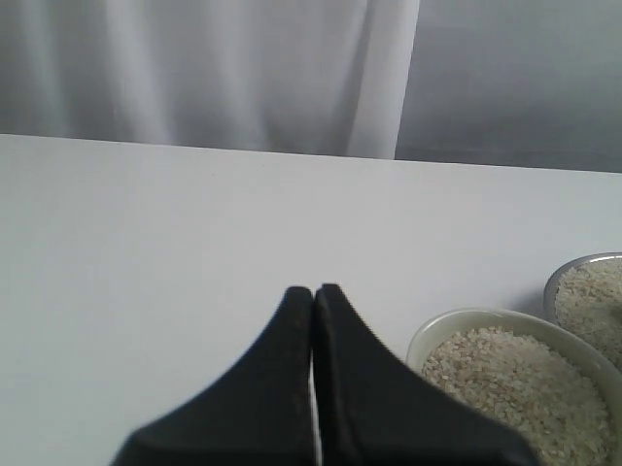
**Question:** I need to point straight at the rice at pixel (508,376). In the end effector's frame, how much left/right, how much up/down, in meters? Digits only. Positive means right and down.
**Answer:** +0.125, +0.134

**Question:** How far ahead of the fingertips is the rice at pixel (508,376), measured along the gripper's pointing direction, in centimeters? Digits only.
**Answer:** 14.9

